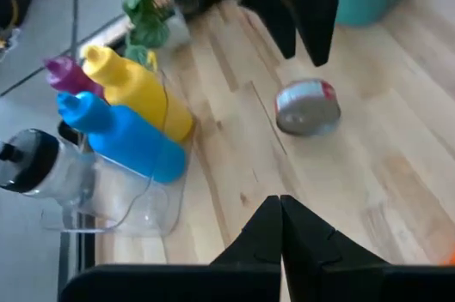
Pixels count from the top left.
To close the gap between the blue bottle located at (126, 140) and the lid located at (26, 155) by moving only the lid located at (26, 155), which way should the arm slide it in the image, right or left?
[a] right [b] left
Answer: a
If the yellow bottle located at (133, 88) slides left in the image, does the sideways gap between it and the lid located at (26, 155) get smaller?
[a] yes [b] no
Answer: a
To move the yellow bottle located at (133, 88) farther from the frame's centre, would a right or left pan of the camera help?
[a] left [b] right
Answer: b
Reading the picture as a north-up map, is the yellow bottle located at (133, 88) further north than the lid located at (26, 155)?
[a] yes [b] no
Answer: a
